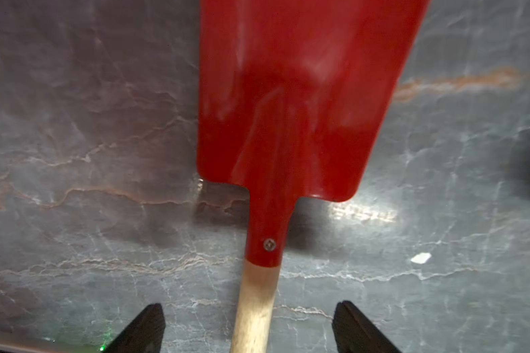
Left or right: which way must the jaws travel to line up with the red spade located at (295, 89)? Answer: right
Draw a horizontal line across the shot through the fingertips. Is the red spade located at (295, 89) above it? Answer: yes
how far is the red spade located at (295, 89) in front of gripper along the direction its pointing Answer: 0.025 m
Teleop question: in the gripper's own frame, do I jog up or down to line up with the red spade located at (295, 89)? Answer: up
